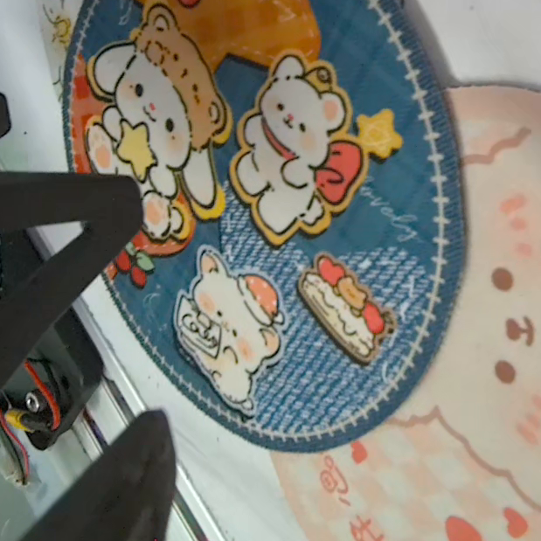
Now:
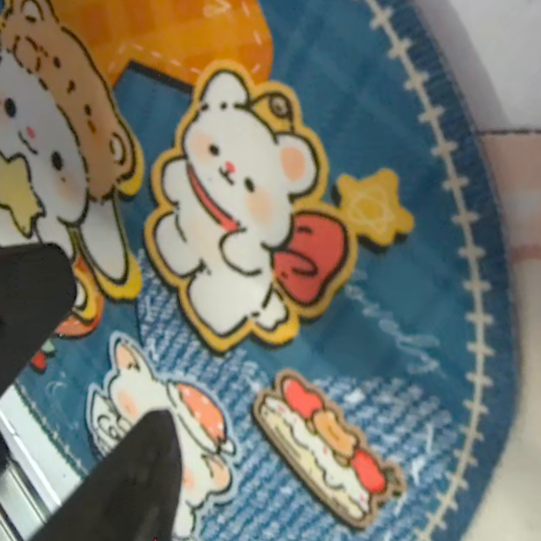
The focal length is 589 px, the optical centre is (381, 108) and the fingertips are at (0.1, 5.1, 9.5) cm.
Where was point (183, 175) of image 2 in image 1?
[259, 125]
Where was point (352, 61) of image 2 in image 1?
[367, 45]
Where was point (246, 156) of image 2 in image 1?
[300, 109]
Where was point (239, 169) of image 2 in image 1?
[296, 118]
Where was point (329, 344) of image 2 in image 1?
[349, 229]
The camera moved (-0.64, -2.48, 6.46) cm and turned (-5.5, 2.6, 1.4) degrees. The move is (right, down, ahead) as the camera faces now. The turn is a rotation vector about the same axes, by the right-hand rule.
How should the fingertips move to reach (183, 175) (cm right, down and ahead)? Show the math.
Same point in image 1: (259, 125)
Lens distortion: small
With the camera's turn undone = (259, 125) rotated by (5.5, -2.6, -1.4) degrees = (230, 72)
Shift in y = 72 - 175 = -103 px
Pixels from centre = 72 - 108 = -36 px
Depth = (focal length * move down - pixels from centre * move ahead) / shift = (589 * (-2.48) - (-36) * 6.46) / (-103) = (-1460.72 - (-232.56)) / (-103) = -1228.16 / (-103) = 11.9 cm
Right of the camera = (x - centre x) * depth / focal length = (183 - 381) * 11.9 / 589 = -4.0 cm
Down from the camera = (y - centre y) * depth / focal length = (175 - 108) * 11.9 / 589 = 1.4 cm
From the fingertips = (right, down, depth) - fingertips = (-4.0, 1.4, 11.9) - (0.1, 5.1, 9.5) = (-4.1, -3.7, 2.4) cm
Between the fingers? no
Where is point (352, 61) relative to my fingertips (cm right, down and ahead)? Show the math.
Same point in image 1: (367, 45)
Lens distortion: small
With the camera's turn undone = (367, 45) rotated by (5.5, -2.6, -1.4) degrees = (338, -12)
Shift in y = -12 - 61 = -73 px
Pixels from centre = -12 - 108 = -120 px
Depth = (focal length * move down - pixels from centre * move ahead) / shift = (589 * (-2.48) - (-120) * 6.46) / (-73) = (-1460.72 - (-775.2)) / (-73) = -685.52 / (-73) = 9.4 cm
Right of the camera = (x - centre x) * depth / focal length = (352 - 381) * 9.4 / 589 = -0.5 cm
Down from the camera = (y - centre y) * depth / focal length = (61 - 108) * 9.4 / 589 = -0.8 cm
From the fingertips = (right, down, depth) - fingertips = (-0.5, -0.8, 9.4) - (0.1, 5.1, 9.5) = (-0.6, -5.9, -0.1) cm
Between the fingers? no
